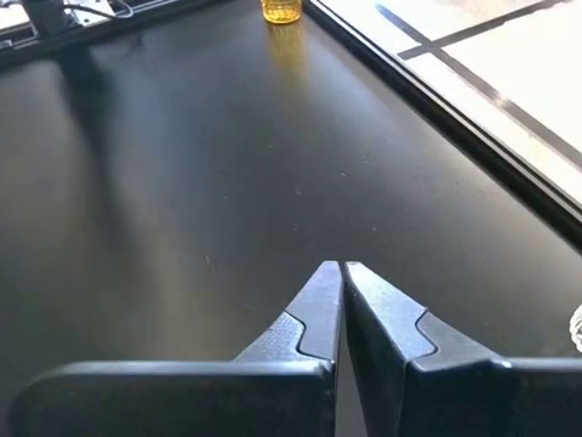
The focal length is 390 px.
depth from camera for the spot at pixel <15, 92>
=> 55.7 cm.
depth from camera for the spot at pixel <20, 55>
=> 59.0 cm.
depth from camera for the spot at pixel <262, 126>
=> 48.7 cm.
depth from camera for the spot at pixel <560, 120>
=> 160.6 cm.
